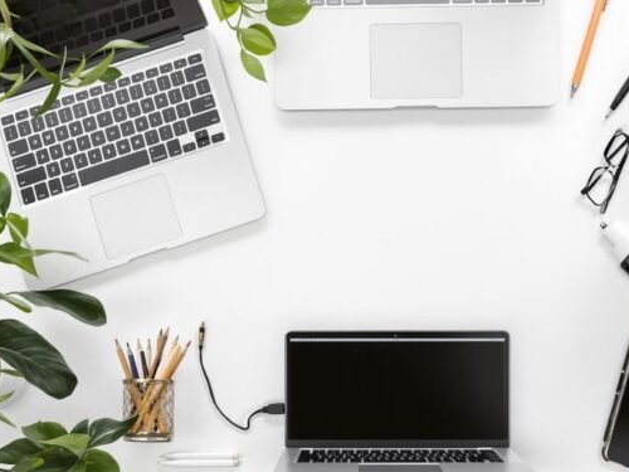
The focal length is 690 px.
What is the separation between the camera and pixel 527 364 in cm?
106

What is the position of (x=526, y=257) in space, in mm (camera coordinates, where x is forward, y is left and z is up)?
(1061, -332, -33)

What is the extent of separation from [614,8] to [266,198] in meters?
0.62

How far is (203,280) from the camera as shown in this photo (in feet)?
3.61

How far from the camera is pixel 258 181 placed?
3.58 ft

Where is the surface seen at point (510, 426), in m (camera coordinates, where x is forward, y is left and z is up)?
(1.05, -0.30, -0.29)

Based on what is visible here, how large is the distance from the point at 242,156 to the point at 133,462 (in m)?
0.50

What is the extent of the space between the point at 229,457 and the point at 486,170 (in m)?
0.60

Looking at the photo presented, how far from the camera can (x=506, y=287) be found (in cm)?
106

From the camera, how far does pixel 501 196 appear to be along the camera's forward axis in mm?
1066

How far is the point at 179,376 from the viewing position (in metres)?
1.11

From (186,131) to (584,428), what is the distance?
2.51 ft

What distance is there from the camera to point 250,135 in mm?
1096

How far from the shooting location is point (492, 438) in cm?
102

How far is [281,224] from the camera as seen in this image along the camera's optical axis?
1.09m

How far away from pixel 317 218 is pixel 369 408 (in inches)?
11.9

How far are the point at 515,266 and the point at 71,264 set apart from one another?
2.24 feet

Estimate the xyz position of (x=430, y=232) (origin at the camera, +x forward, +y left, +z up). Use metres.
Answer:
(1.08, -0.18, 0.01)
